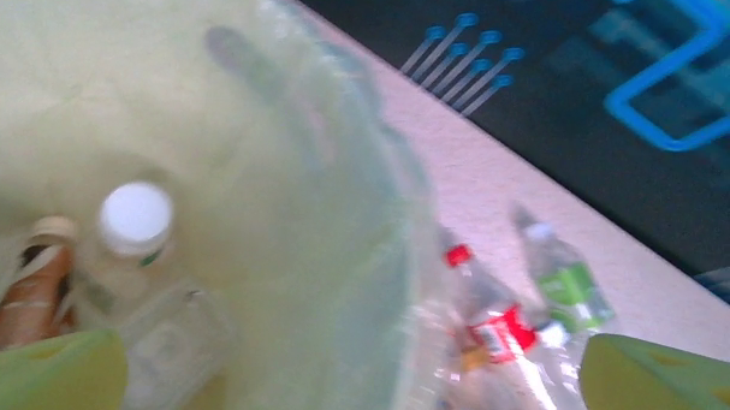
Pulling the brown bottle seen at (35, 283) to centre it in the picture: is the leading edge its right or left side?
right

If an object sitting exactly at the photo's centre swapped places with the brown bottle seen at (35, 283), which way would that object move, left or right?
left

